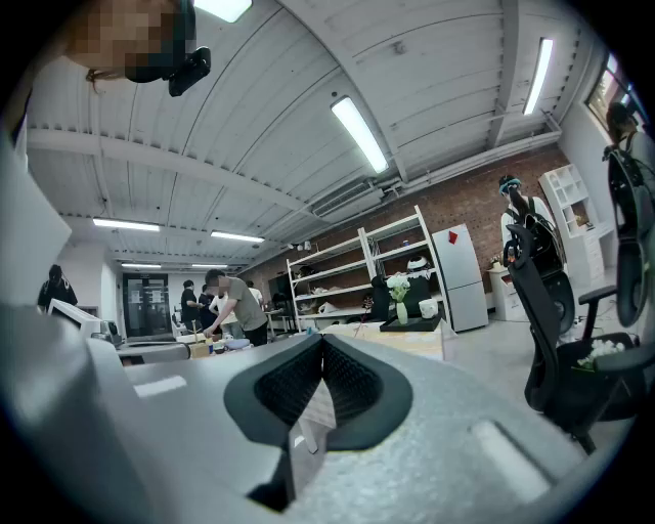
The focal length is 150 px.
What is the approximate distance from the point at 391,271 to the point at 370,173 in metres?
1.816

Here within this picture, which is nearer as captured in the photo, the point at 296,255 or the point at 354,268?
the point at 354,268

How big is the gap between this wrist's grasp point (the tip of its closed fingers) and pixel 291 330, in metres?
4.452

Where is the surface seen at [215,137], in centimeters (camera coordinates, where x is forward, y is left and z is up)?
(123.8, 123.2, 135.9)

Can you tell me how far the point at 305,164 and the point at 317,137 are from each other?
1.545 feet

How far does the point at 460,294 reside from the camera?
5.557 feet

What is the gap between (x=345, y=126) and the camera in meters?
1.199

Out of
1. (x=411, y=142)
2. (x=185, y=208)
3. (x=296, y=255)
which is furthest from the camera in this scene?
(x=296, y=255)

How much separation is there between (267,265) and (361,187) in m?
4.031

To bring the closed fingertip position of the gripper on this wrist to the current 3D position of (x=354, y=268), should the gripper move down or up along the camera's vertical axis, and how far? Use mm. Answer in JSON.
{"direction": "down", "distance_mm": 148}

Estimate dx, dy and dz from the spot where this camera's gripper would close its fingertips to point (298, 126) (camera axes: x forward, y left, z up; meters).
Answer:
(1.311, 0.301, 1.553)

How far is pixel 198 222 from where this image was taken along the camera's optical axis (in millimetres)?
2672

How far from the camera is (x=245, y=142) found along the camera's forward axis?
1.444 m

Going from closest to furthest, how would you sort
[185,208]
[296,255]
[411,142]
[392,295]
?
[392,295]
[411,142]
[185,208]
[296,255]

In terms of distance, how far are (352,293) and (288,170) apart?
2.599 meters

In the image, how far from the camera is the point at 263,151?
5.429 ft

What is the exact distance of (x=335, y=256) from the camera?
3584mm

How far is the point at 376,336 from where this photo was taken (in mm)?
753

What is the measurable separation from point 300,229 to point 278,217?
0.940 metres

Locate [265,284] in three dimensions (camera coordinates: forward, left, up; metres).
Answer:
(5.215, 2.121, -0.886)

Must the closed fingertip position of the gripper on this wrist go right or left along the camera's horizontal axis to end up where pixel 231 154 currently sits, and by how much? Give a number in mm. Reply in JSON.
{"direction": "left", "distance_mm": 1161}

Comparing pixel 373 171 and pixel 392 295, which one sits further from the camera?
pixel 373 171

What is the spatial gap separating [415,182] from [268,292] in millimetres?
5114

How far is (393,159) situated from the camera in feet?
6.961

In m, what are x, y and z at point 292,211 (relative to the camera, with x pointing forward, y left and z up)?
(3.226, 0.725, 1.033)

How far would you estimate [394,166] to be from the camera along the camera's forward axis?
2.301 m

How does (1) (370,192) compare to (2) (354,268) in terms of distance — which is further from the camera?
(2) (354,268)
